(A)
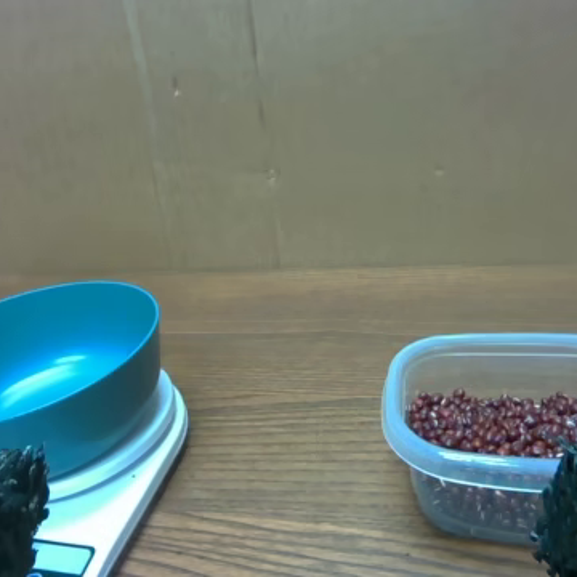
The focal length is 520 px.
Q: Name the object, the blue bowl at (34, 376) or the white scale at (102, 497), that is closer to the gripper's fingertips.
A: The white scale
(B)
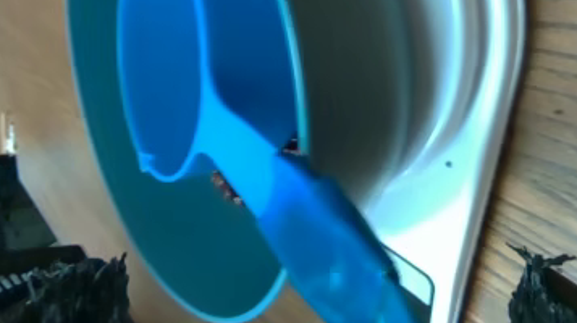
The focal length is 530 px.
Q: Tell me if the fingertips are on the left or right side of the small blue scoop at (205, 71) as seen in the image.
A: Right
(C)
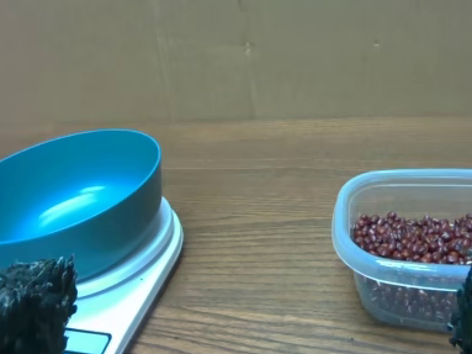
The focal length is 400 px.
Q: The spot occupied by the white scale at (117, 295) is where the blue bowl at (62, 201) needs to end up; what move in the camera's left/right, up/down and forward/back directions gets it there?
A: Right 8.7 cm, then down 5.9 cm, then back 8.4 cm
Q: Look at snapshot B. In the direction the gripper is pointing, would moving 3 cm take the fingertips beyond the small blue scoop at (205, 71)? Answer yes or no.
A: No
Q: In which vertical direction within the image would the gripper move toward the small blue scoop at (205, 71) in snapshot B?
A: Up
